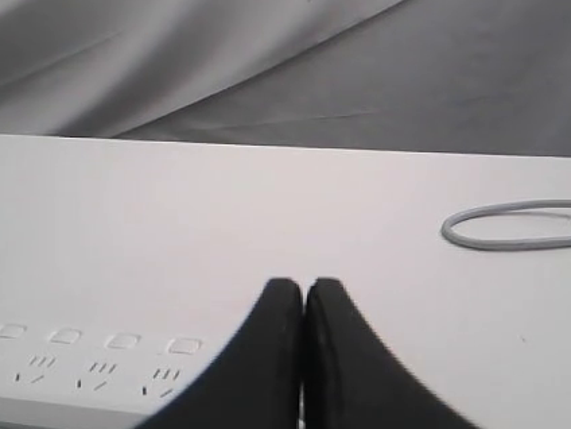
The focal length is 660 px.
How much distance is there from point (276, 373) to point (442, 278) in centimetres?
43.7

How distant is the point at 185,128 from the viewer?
1314mm

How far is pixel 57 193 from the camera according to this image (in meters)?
0.701

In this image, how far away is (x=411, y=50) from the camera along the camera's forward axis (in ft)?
3.809

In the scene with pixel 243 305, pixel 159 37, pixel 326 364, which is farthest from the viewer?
pixel 159 37

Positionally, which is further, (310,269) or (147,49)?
(147,49)

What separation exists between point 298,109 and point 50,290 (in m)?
0.792

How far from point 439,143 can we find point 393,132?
0.088 m

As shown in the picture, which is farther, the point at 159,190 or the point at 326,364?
the point at 159,190

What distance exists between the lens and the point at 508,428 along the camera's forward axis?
1.229 ft

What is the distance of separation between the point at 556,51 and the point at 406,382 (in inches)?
46.05

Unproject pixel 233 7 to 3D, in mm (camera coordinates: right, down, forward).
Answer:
(-93, -370, 1172)

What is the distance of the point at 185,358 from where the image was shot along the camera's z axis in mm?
405

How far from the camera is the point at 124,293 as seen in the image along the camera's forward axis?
525mm

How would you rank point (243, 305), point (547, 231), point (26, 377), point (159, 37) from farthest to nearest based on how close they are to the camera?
1. point (159, 37)
2. point (547, 231)
3. point (243, 305)
4. point (26, 377)

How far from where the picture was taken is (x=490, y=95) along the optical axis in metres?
1.178

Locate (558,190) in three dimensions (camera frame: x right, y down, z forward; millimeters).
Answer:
(250, -22, 607)

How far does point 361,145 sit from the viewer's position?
4.160 ft

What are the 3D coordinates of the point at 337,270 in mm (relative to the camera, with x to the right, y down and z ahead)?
(41, 44, 525)

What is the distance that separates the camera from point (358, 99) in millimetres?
1223

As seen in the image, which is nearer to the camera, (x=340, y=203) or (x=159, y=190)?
(x=340, y=203)

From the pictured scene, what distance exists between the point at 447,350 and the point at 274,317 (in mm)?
359

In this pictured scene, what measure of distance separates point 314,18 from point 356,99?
0.168 m
